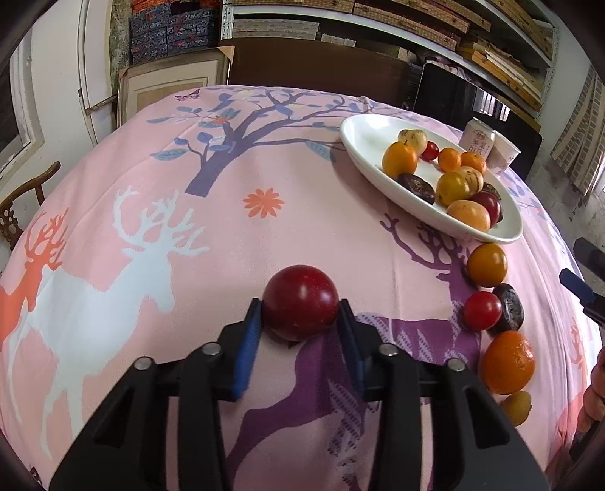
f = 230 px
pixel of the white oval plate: column 363, row 132
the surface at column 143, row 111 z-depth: 313 mm.
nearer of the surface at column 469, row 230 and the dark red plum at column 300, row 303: The dark red plum at column 300, row 303.
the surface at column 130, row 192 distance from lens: 168 mm.
